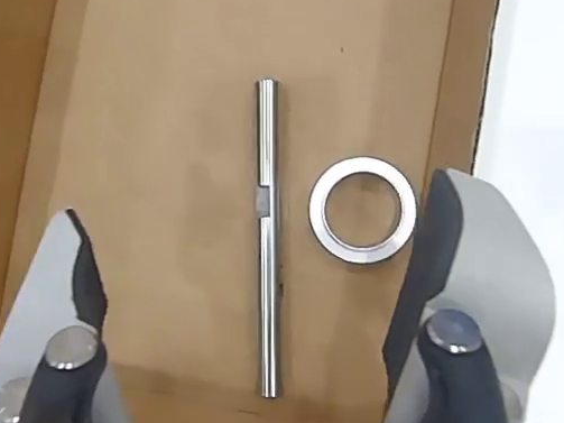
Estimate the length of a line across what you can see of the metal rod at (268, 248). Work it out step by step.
Physical span: about 15.3 cm
Edges: (266, 79), (270, 397)
Apparent span = sqrt((270 - 266)^2 + (397 - 79)^2) = 318 px
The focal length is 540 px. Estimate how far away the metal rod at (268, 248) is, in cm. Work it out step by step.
Distance from the camera = focal length * physical span / apparent span = 540 * 15.3 / 318 = 26.0 cm
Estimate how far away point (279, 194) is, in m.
0.26
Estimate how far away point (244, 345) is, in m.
0.27
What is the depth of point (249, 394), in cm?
26.6
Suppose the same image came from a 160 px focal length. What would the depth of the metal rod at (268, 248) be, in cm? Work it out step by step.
Distance from the camera = focal length * physical span / apparent span = 160 * 15.3 / 318 = 7.7 cm
